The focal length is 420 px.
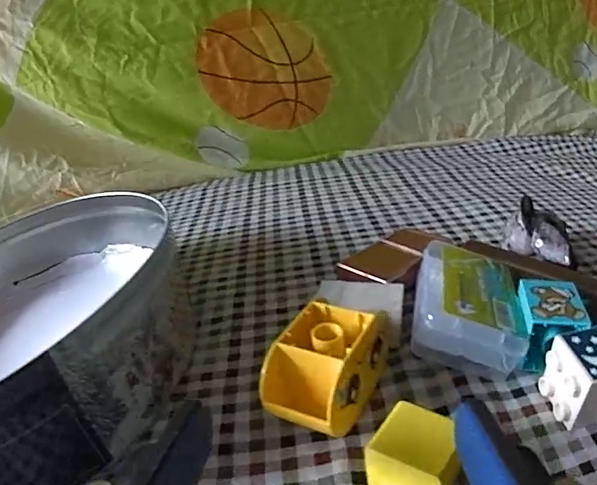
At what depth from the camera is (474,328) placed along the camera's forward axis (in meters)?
0.165

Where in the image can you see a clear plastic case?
(470, 310)

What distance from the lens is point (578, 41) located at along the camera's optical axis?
479 millimetres

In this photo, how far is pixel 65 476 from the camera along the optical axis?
141mm

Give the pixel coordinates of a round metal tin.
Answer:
(4, 324)

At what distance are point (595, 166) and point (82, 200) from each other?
588 mm

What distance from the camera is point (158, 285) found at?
0.195 meters

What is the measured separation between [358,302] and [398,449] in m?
0.099

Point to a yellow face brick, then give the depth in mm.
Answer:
(324, 372), 150 mm

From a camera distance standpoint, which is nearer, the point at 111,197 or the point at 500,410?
the point at 500,410

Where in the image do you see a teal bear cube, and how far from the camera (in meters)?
(552,307), 0.170 meters

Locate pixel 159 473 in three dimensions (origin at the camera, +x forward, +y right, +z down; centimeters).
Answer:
(7.3, -3.0, 4.7)

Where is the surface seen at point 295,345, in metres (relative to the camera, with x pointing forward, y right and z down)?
(0.162, -0.002, 0.041)

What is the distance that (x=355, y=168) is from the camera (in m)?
0.498

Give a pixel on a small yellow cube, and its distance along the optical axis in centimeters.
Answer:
(412,457), 11.8 centimeters

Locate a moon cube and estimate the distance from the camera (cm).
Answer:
[596,372], 12.9 cm

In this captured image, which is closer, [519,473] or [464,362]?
[519,473]

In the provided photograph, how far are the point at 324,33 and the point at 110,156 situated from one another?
0.994 ft

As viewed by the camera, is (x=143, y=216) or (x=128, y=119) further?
(x=128, y=119)

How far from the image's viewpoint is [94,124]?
0.464 metres

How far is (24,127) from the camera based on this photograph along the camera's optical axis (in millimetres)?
444

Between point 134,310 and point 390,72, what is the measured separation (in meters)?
0.444

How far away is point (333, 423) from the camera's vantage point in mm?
145
